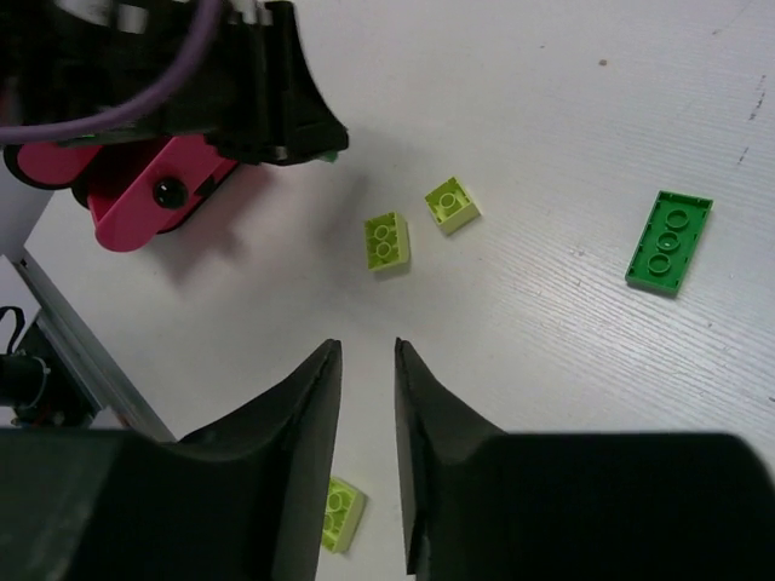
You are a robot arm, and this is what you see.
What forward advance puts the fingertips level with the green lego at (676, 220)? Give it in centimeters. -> approx. 15.4 centimeters
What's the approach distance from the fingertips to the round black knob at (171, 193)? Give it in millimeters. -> approx. 259 millimeters
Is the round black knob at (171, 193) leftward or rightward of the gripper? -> left
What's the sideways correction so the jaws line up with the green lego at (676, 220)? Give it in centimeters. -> right 19.5 centimeters
